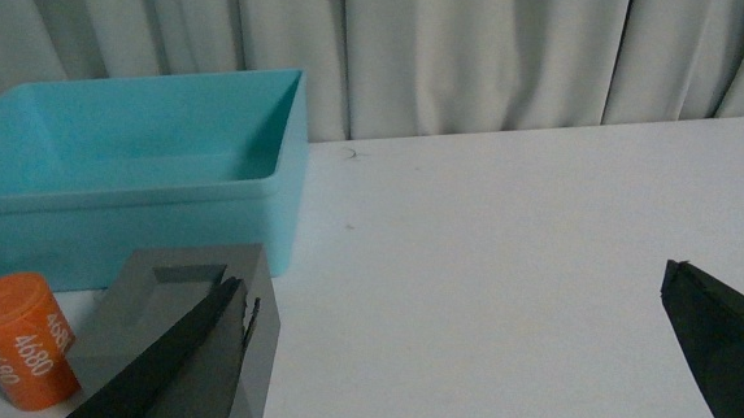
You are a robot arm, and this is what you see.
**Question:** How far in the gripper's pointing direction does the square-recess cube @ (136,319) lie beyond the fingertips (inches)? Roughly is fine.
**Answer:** In the gripper's forward direction, the gap from the tips to the square-recess cube @ (136,319) measures 6 inches.

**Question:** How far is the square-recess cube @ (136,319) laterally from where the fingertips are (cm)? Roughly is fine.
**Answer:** The off-center distance of the square-recess cube @ (136,319) from the gripper centerline is 16 centimeters left.

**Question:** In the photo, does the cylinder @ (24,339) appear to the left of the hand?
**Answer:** Yes.

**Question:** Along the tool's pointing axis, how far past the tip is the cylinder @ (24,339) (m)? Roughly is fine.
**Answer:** Looking down the gripper's axis, the fingertips are behind the cylinder @ (24,339) by 0.14 meters.

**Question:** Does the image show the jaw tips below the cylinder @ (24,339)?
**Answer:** No.

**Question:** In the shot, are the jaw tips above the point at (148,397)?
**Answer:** Yes.

